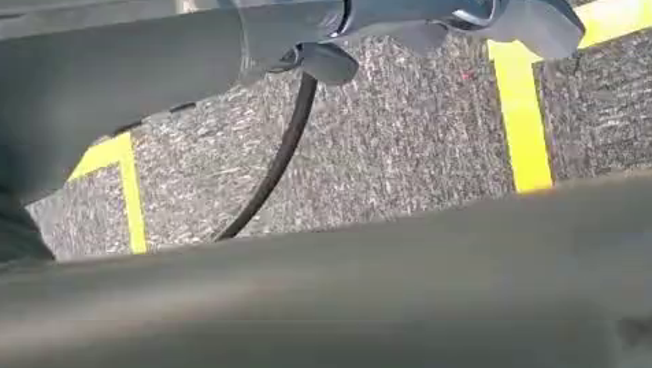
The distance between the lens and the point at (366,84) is 730 mm.
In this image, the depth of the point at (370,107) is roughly 727 mm.
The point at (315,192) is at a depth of 780 mm.
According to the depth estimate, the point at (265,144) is 854 mm from the camera.
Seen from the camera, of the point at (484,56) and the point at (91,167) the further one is the point at (91,167).
